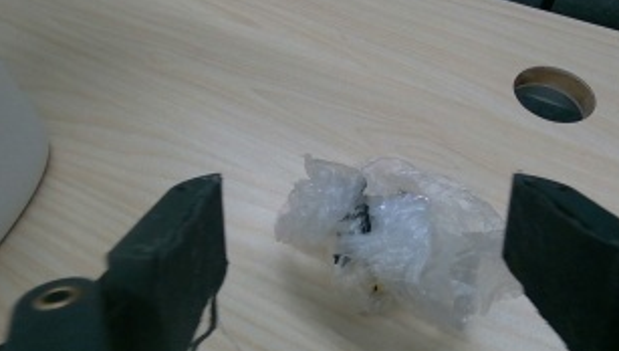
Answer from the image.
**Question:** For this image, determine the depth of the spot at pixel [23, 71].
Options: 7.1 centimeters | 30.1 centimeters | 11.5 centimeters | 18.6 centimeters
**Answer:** 30.1 centimeters

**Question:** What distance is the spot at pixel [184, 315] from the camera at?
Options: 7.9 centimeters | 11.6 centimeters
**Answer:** 7.9 centimeters

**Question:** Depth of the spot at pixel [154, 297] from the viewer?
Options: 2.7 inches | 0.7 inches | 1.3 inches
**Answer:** 2.7 inches

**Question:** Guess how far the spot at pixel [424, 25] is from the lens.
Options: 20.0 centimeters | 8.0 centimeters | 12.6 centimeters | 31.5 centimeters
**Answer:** 31.5 centimeters

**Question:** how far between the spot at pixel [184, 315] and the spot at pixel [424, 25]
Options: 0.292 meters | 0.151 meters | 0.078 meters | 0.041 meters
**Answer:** 0.292 meters

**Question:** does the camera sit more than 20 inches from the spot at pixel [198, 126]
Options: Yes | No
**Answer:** No

